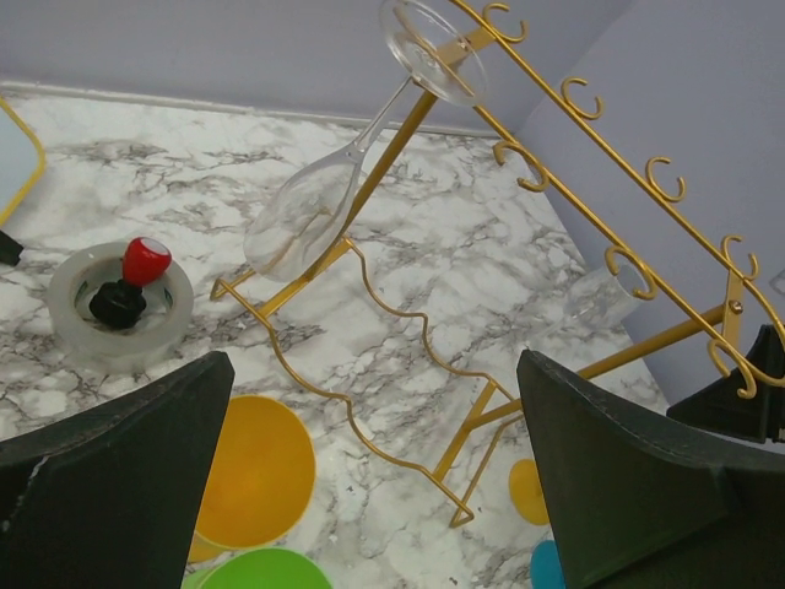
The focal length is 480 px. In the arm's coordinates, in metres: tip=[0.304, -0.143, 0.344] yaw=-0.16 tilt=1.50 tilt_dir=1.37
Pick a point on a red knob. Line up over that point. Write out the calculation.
Red knob: pixel (149, 258)
Going straight down, the gripper lands at: (194, 531)
Offset right in the picture ≈ -0.093 m
Offset up in the picture ≈ 0.189 m
Picture right, in the arm's axes = (cos(yaw), sin(yaw)) = (cos(-0.16), sin(-0.16)) = (0.987, -0.159)
Picture up, in the arm's axes = (-sin(yaw), cos(yaw)) = (0.159, 0.987)
Move = offset right · picture right + offset up · picture up = -0.093 · (0.987, -0.159) + 0.189 · (0.159, 0.987) = (-0.062, 0.201) m
Goal = tip + move = (0.304, -0.143) + (-0.062, 0.201) = (0.242, 0.058) m
Length of the move = √((-0.062)² + 0.201²) = 0.210 m
Lined up before the move (within 0.02 m)? 0.210 ≥ 0.02, so no
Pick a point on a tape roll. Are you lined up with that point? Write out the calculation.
Tape roll: pixel (96, 349)
Going straight down, the gripper lands at: (194, 531)
Offset right in the picture ≈ -0.109 m
Offset up in the picture ≈ 0.118 m
Picture right, in the arm's axes = (cos(yaw), sin(yaw)) = (cos(-0.16), sin(-0.16)) = (0.987, -0.159)
Picture up, in the arm's axes = (-sin(yaw), cos(yaw)) = (0.159, 0.987)
Move = offset right · picture right + offset up · picture up = -0.109 · (0.987, -0.159) + 0.118 · (0.159, 0.987) = (-0.089, 0.134) m
Goal = tip + move = (0.304, -0.143) + (-0.089, 0.134) = (0.215, -0.009) m
Length of the move = √((-0.089)² + 0.134²) = 0.161 m
Lined up (within 0.02 m)? 0.161 ≥ 0.02, so no
